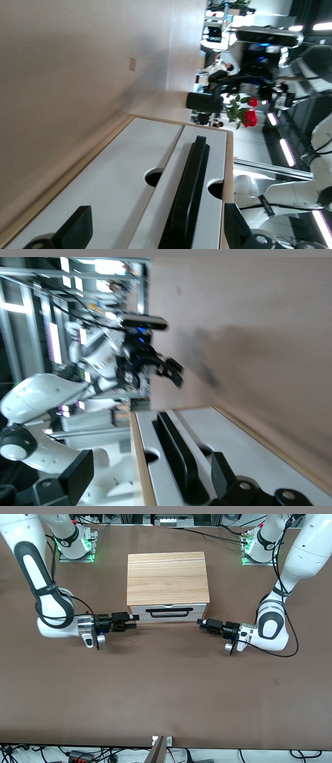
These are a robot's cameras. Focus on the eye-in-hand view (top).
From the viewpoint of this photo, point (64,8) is 0.23 meters away.
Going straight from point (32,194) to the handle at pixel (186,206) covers 0.16 meters.
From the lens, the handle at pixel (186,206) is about 0.22 meters away.
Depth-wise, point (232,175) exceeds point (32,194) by 0.06 meters.
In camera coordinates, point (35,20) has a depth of 0.20 meters.
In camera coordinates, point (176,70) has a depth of 0.82 meters.
